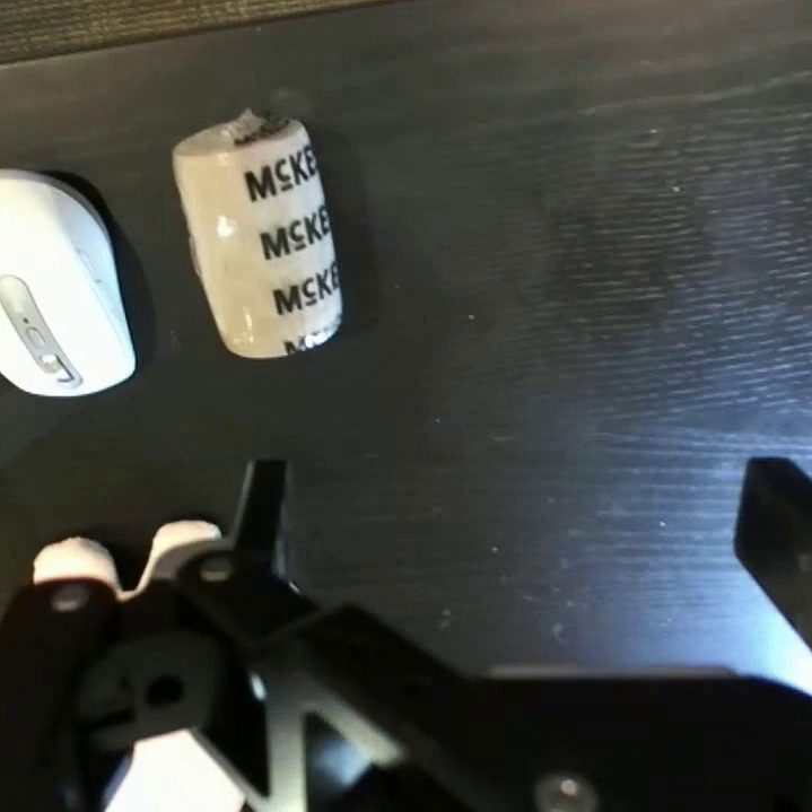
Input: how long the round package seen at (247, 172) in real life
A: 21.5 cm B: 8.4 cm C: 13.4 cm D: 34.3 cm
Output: B
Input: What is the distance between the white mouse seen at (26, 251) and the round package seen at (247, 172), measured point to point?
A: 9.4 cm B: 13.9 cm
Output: A
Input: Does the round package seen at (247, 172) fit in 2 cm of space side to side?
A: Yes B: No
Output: B
